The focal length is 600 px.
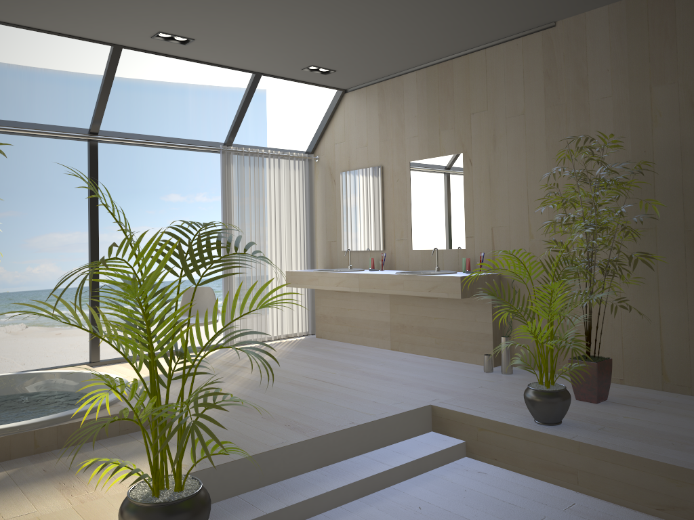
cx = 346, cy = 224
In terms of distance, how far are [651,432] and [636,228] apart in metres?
1.53

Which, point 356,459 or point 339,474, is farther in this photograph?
point 356,459

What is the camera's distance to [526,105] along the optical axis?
489 centimetres

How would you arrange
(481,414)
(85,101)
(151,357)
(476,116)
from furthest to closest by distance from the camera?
(85,101)
(476,116)
(481,414)
(151,357)

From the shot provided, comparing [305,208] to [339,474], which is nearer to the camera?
[339,474]

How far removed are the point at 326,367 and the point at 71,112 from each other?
12.6m

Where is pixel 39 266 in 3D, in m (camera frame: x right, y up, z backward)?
(-7.40, -1.02, -14.45)

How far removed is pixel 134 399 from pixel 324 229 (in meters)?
3.53

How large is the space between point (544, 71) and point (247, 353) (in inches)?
150

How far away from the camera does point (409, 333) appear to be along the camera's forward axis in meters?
5.69

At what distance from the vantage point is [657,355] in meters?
4.11

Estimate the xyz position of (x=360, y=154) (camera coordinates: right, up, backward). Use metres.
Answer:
(0.14, 0.75, -6.44)

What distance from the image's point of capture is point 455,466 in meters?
3.50

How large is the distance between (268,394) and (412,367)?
53.2 inches

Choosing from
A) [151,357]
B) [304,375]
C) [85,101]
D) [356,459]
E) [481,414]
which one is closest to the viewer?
[151,357]

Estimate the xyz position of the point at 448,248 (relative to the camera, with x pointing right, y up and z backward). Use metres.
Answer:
(0.93, -0.22, -5.52)

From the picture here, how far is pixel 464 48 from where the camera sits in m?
5.29

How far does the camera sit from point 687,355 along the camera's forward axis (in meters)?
3.96

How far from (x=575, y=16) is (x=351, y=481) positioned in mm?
3696

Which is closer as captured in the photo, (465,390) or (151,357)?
(151,357)

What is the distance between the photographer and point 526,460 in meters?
3.34

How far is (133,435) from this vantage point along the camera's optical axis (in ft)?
11.1

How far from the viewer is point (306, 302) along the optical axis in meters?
6.86
